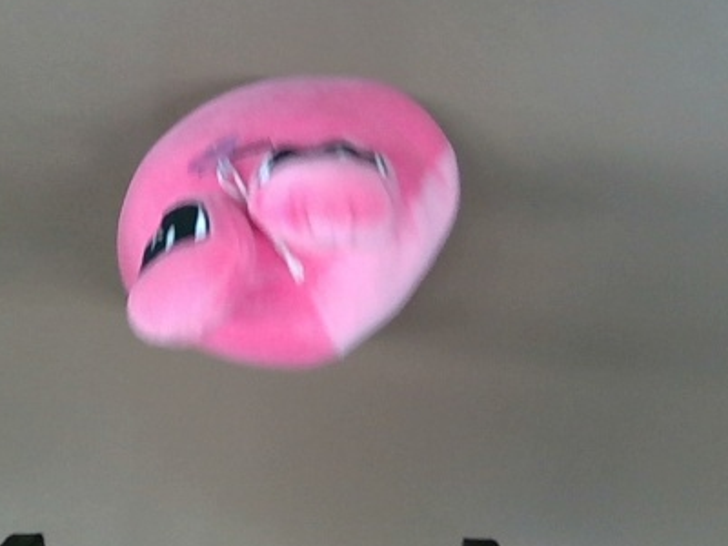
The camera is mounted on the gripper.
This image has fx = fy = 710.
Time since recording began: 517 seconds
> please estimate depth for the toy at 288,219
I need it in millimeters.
253
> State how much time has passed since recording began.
517 seconds have passed since recording began.
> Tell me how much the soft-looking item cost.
The photo can't show what it cost, so I can't tell.
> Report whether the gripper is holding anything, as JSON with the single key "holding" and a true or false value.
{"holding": false}
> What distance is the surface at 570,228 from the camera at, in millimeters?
460
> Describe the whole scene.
A rounded pink object that looks like a soft plush toy sits on a plain grayish-brown surface, slightly blurred. It has paler pink patches, dark markings and a thin whitish strip across it. Two small dark tips poke in at the bottom edge of the image, probably parts of the gripper.
